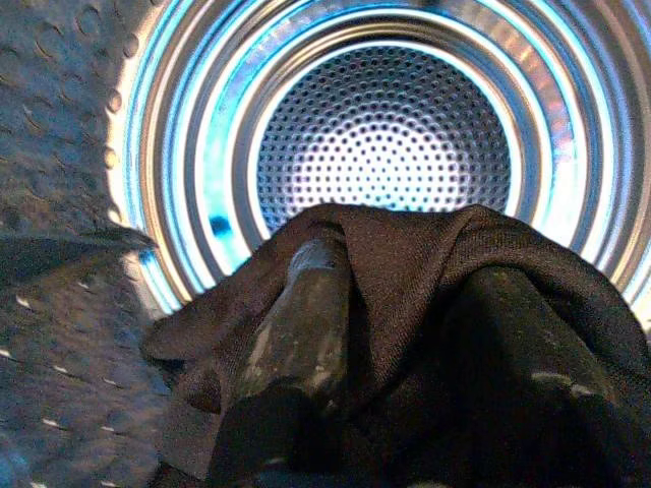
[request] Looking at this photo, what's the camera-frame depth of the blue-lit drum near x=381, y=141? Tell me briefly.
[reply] Around 48.0 centimeters.
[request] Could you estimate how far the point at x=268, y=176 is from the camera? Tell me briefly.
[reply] Close to 48.4 centimeters.
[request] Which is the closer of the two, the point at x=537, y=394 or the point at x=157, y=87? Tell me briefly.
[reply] Closer: the point at x=537, y=394
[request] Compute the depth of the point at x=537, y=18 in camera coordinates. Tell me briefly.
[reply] The depth is 39.9 centimeters.
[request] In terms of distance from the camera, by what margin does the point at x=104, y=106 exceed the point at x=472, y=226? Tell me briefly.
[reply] Roughly 31.1 centimeters farther from the camera.
